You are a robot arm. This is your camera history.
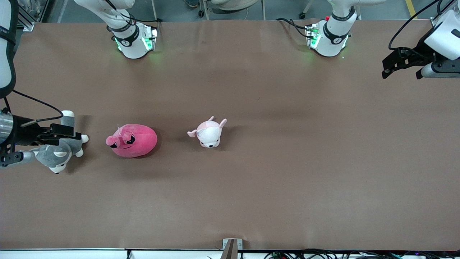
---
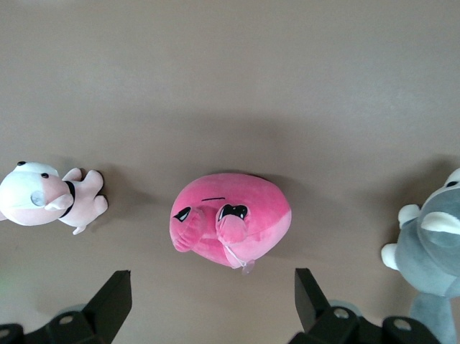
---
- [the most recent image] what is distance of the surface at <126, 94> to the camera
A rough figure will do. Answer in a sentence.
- It's about 0.54 meters away.
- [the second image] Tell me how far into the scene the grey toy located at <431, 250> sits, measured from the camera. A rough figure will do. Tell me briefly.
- About 0.32 meters from the camera.
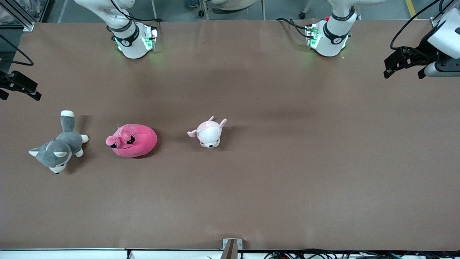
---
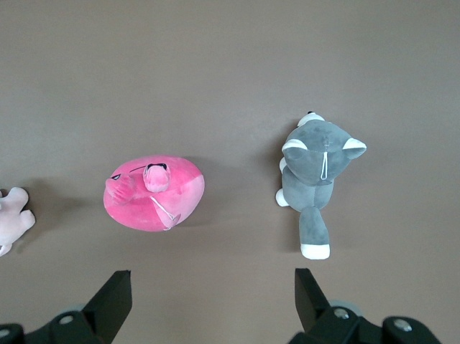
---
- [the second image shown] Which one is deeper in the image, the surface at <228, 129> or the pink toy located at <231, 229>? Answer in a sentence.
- The surface at <228, 129> is farther.
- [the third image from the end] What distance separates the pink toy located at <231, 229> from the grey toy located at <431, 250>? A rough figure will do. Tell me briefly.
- 0.24 meters
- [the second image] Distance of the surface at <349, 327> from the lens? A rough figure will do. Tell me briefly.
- Around 0.10 meters.
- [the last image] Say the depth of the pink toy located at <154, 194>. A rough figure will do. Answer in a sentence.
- I'd say 0.46 meters.
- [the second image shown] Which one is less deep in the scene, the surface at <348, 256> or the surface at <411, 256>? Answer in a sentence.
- That's the surface at <411, 256>.
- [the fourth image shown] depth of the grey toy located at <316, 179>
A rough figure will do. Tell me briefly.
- About 0.48 meters.
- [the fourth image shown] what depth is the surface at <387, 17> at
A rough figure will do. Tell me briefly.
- Maybe 0.59 meters.
